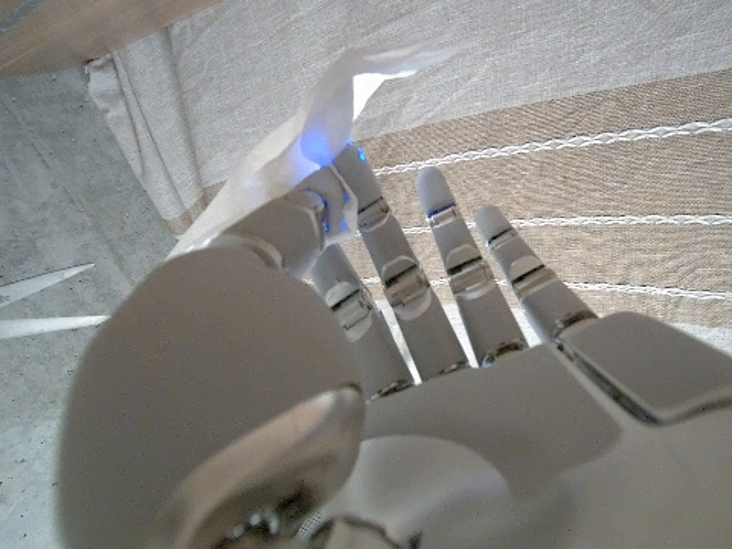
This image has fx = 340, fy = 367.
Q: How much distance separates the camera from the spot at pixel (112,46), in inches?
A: 29.0 in
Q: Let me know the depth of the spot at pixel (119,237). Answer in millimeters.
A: 951 mm
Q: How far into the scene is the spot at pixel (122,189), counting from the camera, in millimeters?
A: 952 mm
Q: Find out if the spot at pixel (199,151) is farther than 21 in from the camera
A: yes
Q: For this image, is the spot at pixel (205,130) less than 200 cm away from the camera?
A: yes
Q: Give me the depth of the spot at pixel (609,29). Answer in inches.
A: 14.3 in
